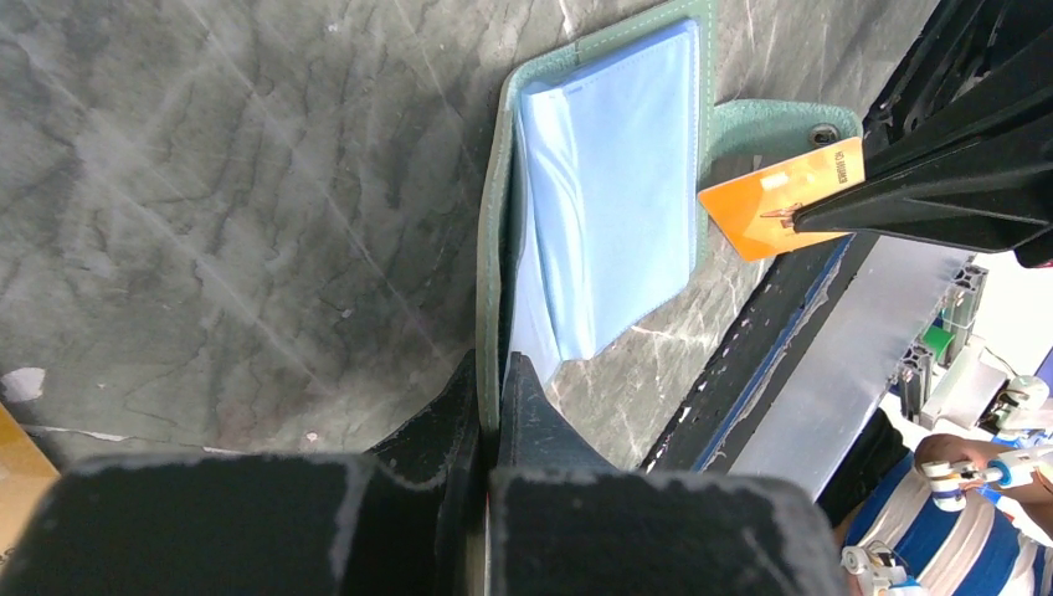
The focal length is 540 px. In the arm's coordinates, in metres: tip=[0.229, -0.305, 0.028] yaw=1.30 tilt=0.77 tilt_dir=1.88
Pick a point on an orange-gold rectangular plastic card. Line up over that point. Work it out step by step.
Orange-gold rectangular plastic card: at (751, 204)
Going straight down, the gripper lands at: (465, 335)
Offset right in the image ≈ 0.119 m
Offset up in the image ≈ 0.023 m
Image right, in the arm's axes = (cos(yaw), sin(yaw)) = (cos(1.30), sin(1.30)) = (0.267, 0.964)
Image up, in the arm's axes = (-sin(yaw), cos(yaw)) = (-0.964, 0.267)
Move = offset right × image right + offset up × image up = 0.119 × (0.267, 0.964) + 0.023 × (-0.964, 0.267) = (0.010, 0.121) m
Target = tip + move = (0.229, -0.305) + (0.010, 0.121) = (0.239, -0.184) m
Length of the move = √(0.010² + 0.121²) = 0.121 m
Lined up before the move (within 0.02 m)? 0.121 ≥ 0.02, so no
